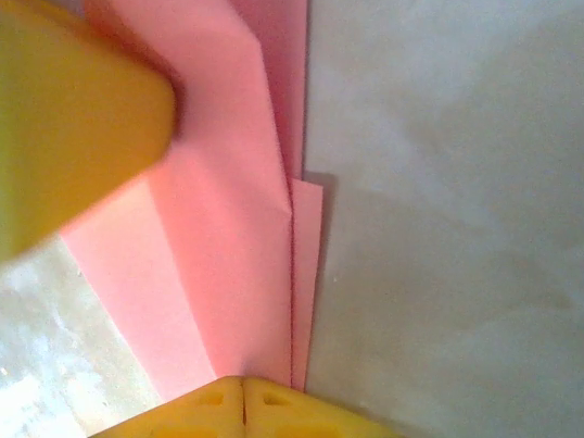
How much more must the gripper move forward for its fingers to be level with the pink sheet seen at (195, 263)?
Around 10 mm to go.
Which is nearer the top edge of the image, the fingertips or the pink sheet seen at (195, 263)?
The pink sheet seen at (195, 263) is closer to the top edge than the fingertips.
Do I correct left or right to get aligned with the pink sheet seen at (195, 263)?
My answer: left.
